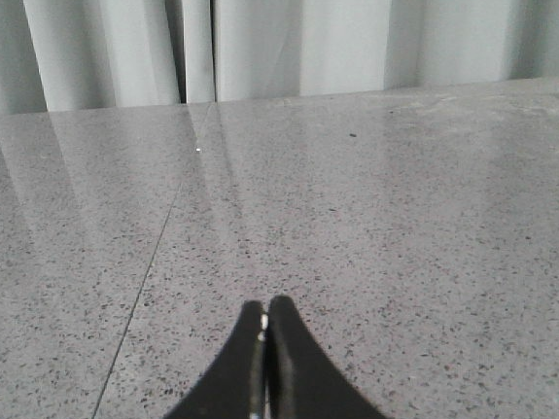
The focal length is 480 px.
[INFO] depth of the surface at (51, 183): 434 millimetres.
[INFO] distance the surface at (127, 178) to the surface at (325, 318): 261 millimetres.
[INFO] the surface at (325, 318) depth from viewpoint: 247 millimetres.
